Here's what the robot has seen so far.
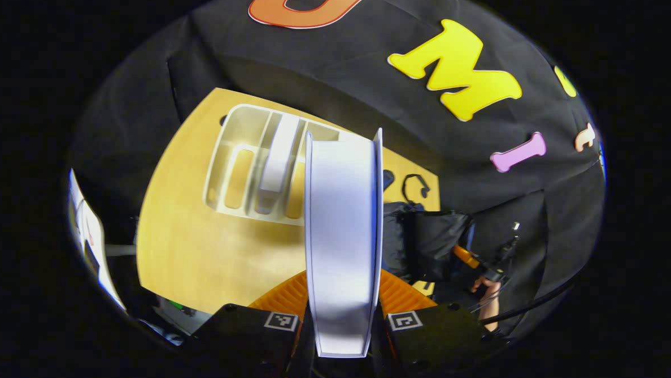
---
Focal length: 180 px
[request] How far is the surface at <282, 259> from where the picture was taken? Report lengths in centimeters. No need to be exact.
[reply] About 40 cm from the camera.
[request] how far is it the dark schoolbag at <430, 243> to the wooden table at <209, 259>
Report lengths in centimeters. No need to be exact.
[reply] The distance is about 61 cm.
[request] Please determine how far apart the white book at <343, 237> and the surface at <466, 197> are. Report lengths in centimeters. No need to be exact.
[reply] 83 cm
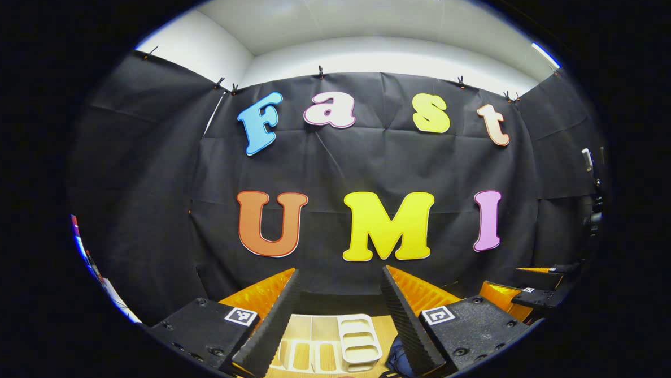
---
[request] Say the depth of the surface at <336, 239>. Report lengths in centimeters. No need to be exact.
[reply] It's roughly 59 cm from the lens.
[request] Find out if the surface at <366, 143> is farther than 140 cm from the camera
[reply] No.
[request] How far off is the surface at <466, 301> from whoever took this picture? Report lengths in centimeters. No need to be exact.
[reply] Depth: 5 cm.
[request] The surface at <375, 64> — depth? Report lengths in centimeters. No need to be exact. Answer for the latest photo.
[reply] Close to 77 cm.
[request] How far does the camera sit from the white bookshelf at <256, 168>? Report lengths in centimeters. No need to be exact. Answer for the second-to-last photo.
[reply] The depth is 42 cm.
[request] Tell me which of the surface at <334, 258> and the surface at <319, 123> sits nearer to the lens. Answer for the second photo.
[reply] Pretty sure it's the surface at <334, 258>.
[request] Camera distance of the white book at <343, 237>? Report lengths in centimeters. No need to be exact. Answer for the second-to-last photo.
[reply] Maybe 10 cm.
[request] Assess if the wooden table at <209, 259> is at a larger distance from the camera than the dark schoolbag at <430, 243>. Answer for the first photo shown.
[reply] No.
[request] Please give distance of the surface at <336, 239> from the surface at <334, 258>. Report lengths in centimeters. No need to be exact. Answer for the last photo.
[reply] About 8 cm, straight-line.
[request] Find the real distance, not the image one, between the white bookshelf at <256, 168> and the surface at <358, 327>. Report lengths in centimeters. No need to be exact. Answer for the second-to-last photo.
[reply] I'd say 43 cm.
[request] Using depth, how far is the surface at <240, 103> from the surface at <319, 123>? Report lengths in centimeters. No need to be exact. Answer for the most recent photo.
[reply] That's roughly 51 cm.
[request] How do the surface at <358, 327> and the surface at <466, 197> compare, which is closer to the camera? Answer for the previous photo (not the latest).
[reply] The surface at <358, 327> is the nearer one.
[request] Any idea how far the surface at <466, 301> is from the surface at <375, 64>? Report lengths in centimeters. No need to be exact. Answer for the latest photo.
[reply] Roughly 114 cm.
